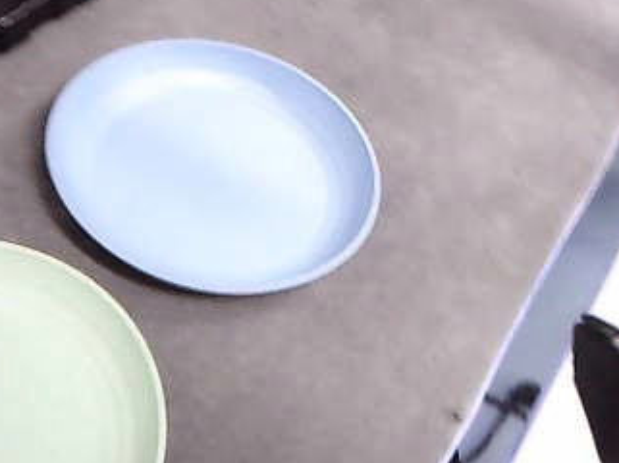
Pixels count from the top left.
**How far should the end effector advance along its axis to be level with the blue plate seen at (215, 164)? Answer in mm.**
roughly 393 mm

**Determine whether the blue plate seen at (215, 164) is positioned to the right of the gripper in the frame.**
nope

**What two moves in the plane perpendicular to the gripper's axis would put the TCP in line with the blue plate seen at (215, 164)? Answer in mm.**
left by 41 mm, down by 113 mm

